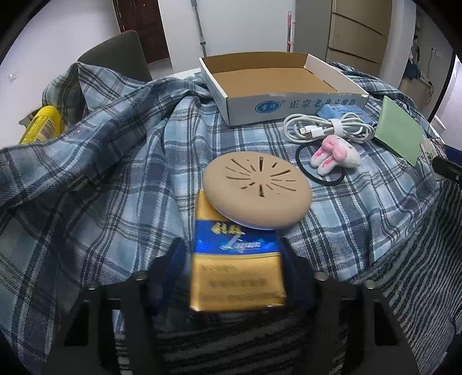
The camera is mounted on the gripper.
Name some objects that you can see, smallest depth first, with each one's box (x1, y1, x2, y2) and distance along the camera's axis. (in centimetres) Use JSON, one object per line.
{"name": "pink white plush bunny", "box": [310, 135, 361, 176], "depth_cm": 14.4}
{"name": "white coiled cable", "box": [283, 112, 375, 144], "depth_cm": 16.3}
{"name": "blue packet", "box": [317, 104, 376, 126], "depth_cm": 18.9}
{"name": "white cardboard box", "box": [200, 52, 369, 126], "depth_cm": 24.9}

